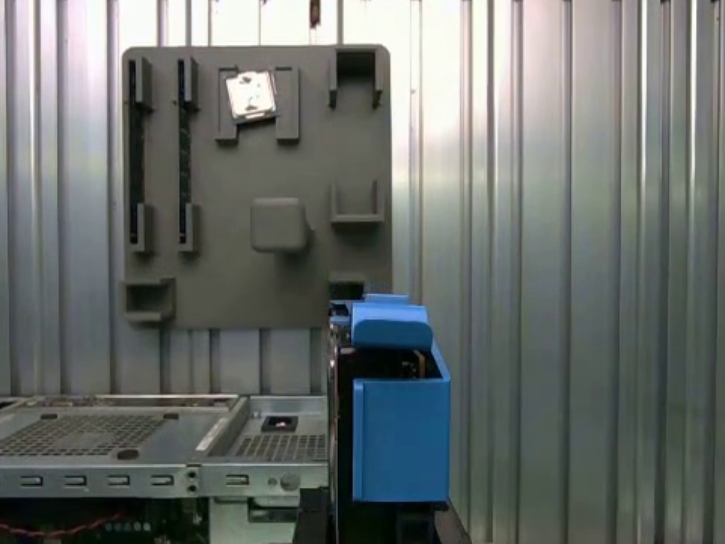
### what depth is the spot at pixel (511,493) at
Relative to the camera, the spot at pixel (511,493) sits at a depth of 47.5 cm.

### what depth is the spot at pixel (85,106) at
Relative to the camera, the spot at pixel (85,106) sits at a depth of 46.3 cm.

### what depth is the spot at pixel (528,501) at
Relative to the camera, the spot at pixel (528,501) sits at a depth of 47.5 cm.

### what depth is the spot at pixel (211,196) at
Relative to the camera, the spot at pixel (211,196) sits at a depth of 45.8 cm.

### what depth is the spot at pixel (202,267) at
Relative to the camera, the spot at pixel (202,267) sits at a depth of 45.8 cm.

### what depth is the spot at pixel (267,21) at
Relative to the camera, the spot at pixel (267,21) sits at a depth of 47.1 cm.

